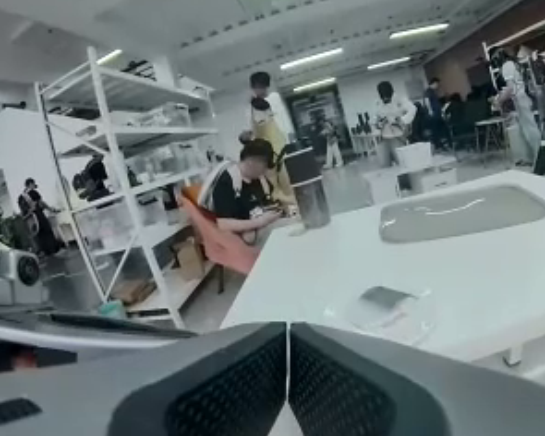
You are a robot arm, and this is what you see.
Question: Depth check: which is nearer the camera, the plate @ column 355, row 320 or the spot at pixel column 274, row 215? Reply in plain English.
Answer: Between the plate @ column 355, row 320 and the spot at pixel column 274, row 215, the one closer to the camera is the plate @ column 355, row 320.

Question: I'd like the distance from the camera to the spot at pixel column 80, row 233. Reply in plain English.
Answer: The spot at pixel column 80, row 233 appears at a camera distance of 1.87 m.

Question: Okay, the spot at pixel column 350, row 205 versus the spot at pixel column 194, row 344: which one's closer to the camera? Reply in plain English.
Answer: Comparing the spot at pixel column 350, row 205 and the spot at pixel column 194, row 344, the smaller distance from the camera belongs to the spot at pixel column 194, row 344.

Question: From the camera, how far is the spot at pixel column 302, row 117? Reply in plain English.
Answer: The range from the camera to the spot at pixel column 302, row 117 is 5.20 m.

